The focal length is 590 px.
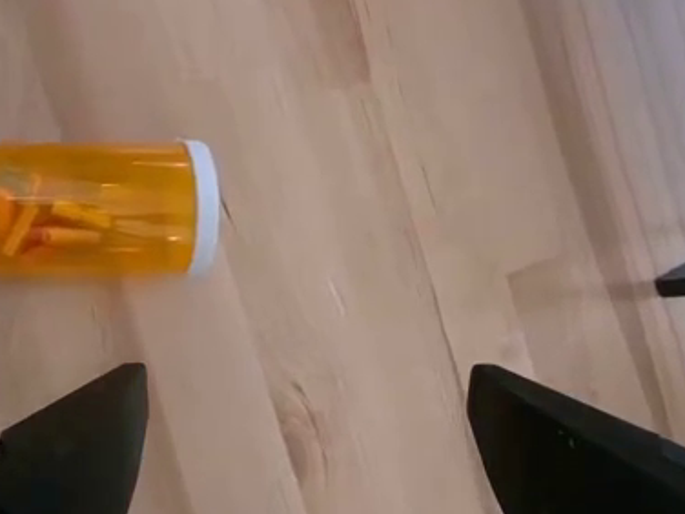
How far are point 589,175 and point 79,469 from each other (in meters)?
0.329

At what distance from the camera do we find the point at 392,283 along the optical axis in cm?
26.0

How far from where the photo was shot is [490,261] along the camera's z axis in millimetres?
294

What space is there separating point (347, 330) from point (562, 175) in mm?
161

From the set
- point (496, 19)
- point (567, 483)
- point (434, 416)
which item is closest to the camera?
point (567, 483)

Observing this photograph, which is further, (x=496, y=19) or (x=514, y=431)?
(x=496, y=19)

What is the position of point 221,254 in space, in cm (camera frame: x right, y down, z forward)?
(-4.6, -0.1, 21.7)

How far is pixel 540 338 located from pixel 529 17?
169mm

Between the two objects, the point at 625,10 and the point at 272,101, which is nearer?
the point at 272,101

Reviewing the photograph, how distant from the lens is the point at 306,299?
235 millimetres

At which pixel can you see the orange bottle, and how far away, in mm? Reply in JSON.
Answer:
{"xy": [99, 212], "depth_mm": 170}

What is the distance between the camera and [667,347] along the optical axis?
36.5 centimetres

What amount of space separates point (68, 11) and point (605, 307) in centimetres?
29.7

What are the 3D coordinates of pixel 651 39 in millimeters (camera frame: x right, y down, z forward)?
(186, -132, 394)

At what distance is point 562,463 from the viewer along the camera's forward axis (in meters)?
0.083

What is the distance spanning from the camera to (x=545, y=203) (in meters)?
0.322

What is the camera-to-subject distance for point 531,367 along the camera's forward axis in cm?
30.1

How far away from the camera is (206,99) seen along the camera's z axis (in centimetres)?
22.3
